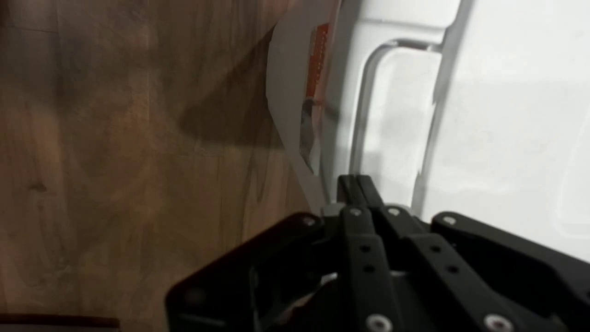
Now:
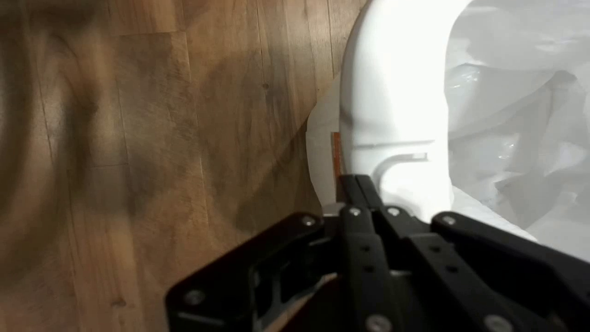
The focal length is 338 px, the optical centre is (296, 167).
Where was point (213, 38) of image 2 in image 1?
out of view
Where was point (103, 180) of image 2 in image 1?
[24, 47]
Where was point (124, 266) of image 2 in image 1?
[47, 150]
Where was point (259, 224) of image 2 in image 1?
[205, 130]
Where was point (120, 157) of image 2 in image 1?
[49, 23]
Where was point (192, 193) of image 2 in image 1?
[134, 84]
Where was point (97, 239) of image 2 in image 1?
[13, 114]
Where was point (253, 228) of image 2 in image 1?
[198, 133]
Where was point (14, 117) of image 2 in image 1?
out of view
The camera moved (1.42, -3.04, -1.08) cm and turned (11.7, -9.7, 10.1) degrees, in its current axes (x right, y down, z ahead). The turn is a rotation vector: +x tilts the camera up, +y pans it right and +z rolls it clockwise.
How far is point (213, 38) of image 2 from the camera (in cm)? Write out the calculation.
Match in image 1: out of view, so can't triangulate
Estimated depth ≈ 70.5 cm
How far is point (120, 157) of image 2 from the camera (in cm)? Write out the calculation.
Match in image 1: (49, 23)
Lens distortion: small
Corrected for the turn = (49, 23) rotated by (-11.7, 9.7, -10.1) degrees = (125, 142)
Disparity in y = 142 - 157 = -15 px
Pixels from centre = 142 - 167 = -25 px
Depth = (focal length × move down - pixels from centre × move ahead) / disparity = (338 × (-3.04) - (-25) × (-1.08)) / (-15) = (-1027.52 - 27) / (-15) = -1054.52 / (-15) = 70.3 cm
